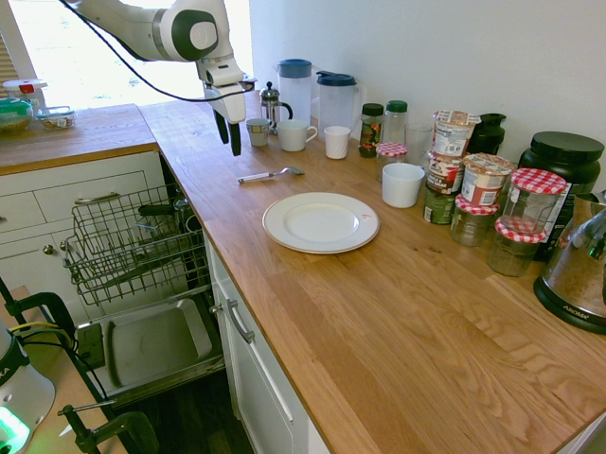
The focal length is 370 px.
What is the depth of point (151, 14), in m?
0.672
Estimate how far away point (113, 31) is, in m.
0.666
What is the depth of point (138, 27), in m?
0.682
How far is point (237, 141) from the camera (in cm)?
86.2
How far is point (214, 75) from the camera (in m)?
0.745
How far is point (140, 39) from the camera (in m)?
0.689
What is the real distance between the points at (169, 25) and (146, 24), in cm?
5.7
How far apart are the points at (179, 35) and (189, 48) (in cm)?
2.7
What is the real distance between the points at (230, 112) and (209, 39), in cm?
14.0
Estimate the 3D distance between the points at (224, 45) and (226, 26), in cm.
3.7
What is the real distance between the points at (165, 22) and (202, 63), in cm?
12.2
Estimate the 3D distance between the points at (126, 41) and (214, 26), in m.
0.169
